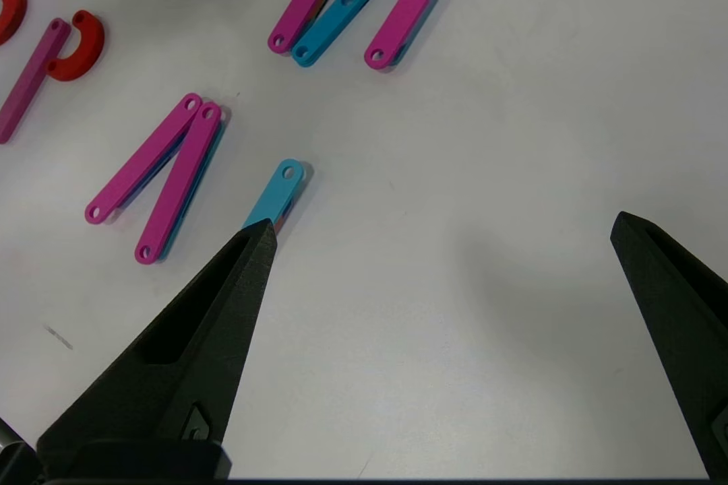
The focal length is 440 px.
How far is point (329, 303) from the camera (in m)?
0.281
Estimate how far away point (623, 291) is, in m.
0.238
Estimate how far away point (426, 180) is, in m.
0.282
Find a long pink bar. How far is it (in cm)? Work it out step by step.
Location: (124, 182)
Edges: (88, 222), (200, 97)
Size in pixels = √((200 − 88)² + (222 − 97)²) = 168 px
Real size ≈ 13.0 cm
Depth = focal length × real size ÷ size in pixels = 440 × 13.0 ÷ 168 = 34.0 cm
